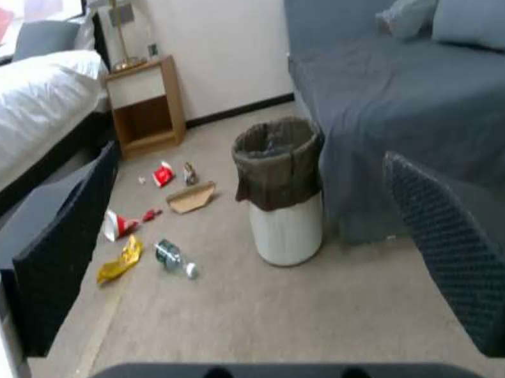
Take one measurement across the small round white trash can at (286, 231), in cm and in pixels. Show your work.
Real span ≈ 19.0 cm
Endpoints: (254, 236), (322, 226)
Apparent span = √((322 - 254)² + (236 - 226)²) = 69 px
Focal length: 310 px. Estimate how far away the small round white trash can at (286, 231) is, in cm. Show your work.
Depth = focal length · real span / apparent span = 310 · 19.0 / 69 = 85.4 cm
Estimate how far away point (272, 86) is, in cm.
221.2
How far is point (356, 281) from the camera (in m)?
0.746
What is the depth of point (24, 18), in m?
2.064
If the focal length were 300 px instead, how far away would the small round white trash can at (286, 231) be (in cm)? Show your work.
Depth = focal length · real span / apparent span = 300 · 19.0 / 69 = 82.6 cm
